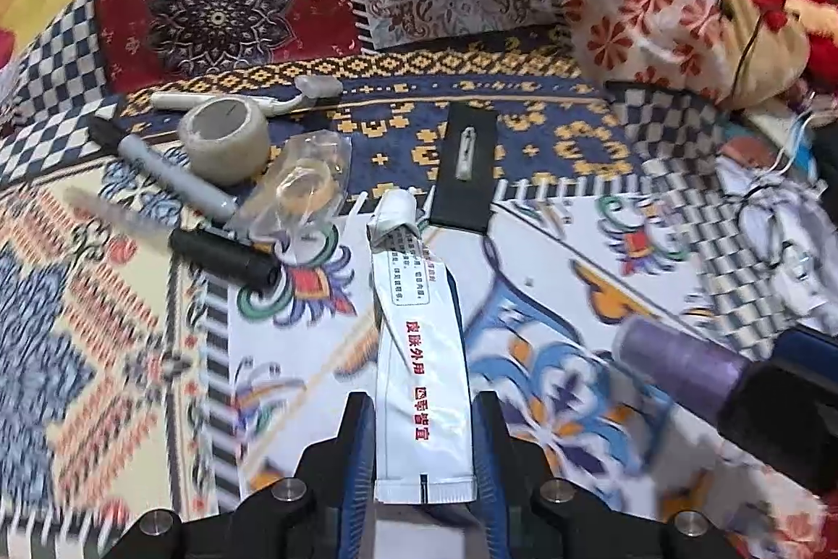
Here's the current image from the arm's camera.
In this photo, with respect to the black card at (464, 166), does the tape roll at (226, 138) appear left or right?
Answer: left
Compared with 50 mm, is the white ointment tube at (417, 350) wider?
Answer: No.
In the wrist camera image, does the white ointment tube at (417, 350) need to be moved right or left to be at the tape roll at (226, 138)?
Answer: left
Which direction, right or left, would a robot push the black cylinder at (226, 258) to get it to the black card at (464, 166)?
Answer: right
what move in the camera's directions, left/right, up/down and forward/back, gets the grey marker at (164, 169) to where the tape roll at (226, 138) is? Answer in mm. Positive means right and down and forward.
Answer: (35, -7, -9)
